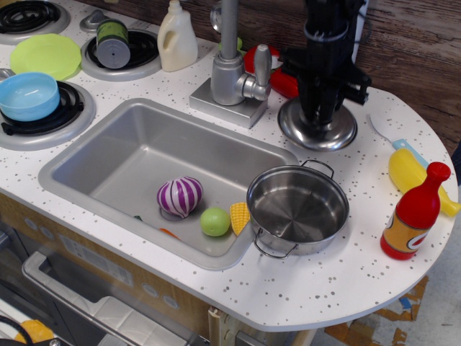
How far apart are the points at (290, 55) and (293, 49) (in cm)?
1.1
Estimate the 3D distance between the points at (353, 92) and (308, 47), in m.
0.06
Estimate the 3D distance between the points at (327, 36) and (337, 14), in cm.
2.2
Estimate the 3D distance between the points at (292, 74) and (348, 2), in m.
0.12
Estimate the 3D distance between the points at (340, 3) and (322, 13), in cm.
1.8
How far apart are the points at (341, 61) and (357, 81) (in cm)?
3.0
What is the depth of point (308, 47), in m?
0.42
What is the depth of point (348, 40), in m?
0.43
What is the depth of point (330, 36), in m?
0.40
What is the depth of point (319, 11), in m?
0.38
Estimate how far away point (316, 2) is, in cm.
37.9
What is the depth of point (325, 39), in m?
0.39
